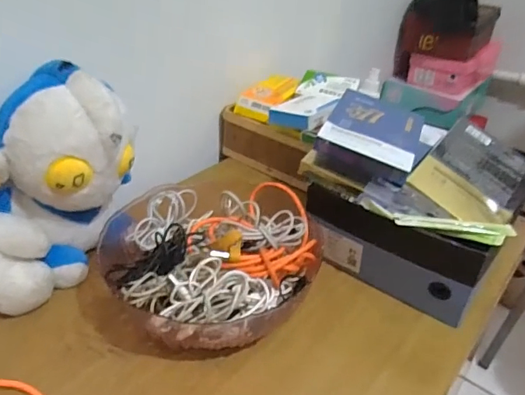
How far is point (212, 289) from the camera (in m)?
0.49
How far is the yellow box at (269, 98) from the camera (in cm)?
83.5
